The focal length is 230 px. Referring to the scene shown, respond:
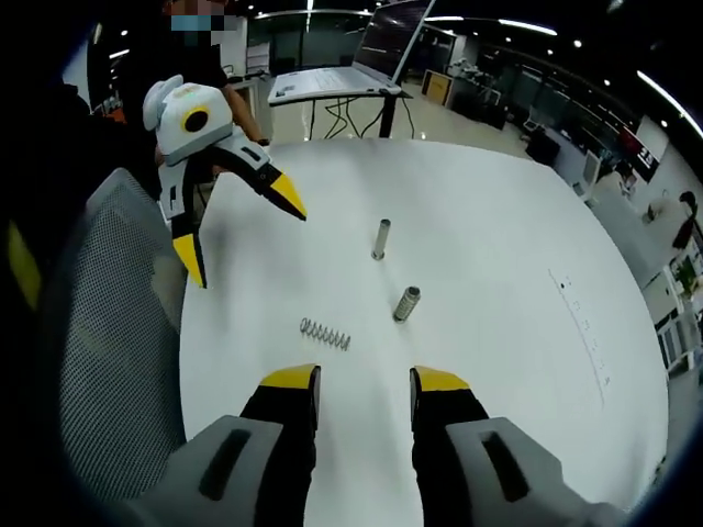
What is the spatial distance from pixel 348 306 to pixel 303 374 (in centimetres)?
16.0

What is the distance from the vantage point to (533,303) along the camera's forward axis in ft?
0.913

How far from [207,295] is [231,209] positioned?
0.531 feet

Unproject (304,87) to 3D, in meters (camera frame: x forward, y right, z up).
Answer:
(0.368, -0.115, 0.379)

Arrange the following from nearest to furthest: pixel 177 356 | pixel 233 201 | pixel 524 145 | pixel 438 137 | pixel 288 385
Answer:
pixel 288 385, pixel 177 356, pixel 233 201, pixel 438 137, pixel 524 145

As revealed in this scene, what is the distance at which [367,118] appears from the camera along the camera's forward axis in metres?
2.615

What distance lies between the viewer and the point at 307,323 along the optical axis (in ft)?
0.769

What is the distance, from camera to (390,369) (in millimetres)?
217

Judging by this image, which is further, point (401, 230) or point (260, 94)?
point (260, 94)

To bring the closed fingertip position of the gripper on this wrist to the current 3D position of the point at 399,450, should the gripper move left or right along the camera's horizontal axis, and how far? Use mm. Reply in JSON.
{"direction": "right", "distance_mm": 33}

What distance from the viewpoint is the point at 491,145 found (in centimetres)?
277.1

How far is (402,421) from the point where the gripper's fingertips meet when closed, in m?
0.110

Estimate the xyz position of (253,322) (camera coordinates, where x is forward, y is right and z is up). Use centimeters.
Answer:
(23.1, -11.7, -5.8)

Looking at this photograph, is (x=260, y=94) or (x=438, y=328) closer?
(x=438, y=328)

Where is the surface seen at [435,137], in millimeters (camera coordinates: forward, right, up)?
(2477, 943, 1639)

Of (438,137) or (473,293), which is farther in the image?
(438,137)

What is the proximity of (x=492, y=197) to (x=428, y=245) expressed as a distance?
24.9cm

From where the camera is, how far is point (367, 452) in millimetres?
165

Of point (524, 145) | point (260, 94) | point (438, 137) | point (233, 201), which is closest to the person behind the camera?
point (233, 201)

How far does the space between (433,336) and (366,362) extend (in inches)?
3.16

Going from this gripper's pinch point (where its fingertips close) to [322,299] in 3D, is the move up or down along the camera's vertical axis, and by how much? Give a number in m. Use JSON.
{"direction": "up", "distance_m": 0.028}

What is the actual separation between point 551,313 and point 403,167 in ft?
1.290

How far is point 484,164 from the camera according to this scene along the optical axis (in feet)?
1.746

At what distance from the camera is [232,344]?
21.3cm

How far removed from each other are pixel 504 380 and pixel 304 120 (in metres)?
3.174

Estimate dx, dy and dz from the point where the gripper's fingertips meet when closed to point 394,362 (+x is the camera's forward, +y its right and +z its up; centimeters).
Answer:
(9.6, 3.1, -3.4)

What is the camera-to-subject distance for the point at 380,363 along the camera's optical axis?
8.65 inches
